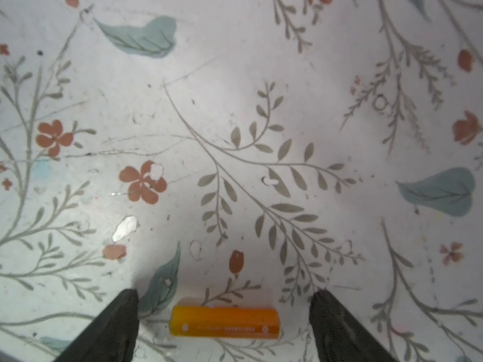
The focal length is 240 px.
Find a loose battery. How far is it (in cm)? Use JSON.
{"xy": [224, 322], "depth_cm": 9.5}
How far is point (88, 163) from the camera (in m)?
0.090
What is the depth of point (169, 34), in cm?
8.5
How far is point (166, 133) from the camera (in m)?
0.090
